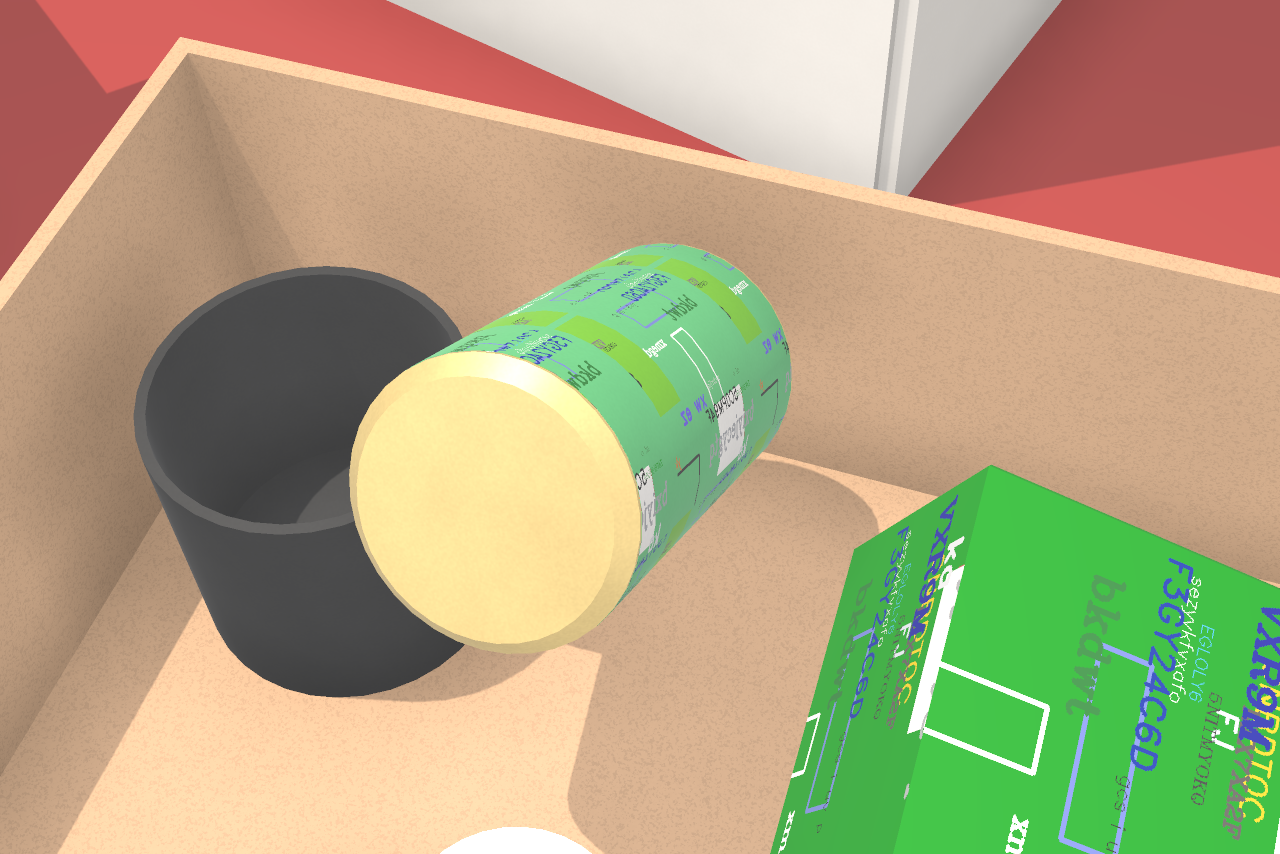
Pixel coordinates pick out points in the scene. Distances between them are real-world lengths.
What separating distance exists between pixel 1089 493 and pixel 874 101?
148 millimetres

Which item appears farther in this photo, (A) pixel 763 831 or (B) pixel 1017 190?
(B) pixel 1017 190

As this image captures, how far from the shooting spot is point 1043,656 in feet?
1.107

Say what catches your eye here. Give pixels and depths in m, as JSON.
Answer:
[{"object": "can", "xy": [568, 446], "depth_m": 0.344}]

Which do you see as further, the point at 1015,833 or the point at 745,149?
the point at 745,149

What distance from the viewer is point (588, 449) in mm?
343

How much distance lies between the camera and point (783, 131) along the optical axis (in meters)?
0.595

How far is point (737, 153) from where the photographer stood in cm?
61.7

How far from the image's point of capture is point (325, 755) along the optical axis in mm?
479

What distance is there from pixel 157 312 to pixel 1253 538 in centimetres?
31.8

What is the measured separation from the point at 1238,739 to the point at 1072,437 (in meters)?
0.151

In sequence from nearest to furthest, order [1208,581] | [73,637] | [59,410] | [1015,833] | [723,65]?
[1015,833], [1208,581], [59,410], [73,637], [723,65]

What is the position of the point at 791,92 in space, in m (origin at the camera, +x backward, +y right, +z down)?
(-0.579, 0.050, -0.111)

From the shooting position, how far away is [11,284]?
430mm

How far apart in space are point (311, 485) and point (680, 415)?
19.0 cm

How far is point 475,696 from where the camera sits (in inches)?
19.25

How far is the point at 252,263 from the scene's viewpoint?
548mm

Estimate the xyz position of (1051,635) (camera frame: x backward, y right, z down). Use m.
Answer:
(-0.339, 0.080, 0.041)
